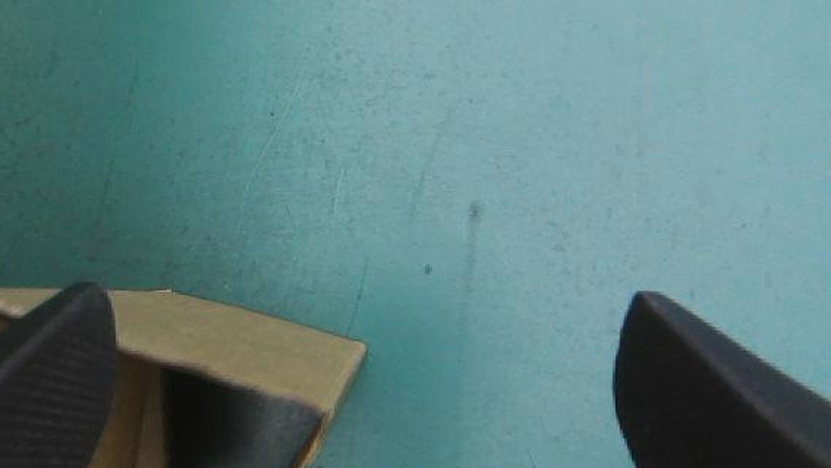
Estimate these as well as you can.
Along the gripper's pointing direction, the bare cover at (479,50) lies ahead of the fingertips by 28.8 cm.
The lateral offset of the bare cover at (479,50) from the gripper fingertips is 6.4 cm to the right.
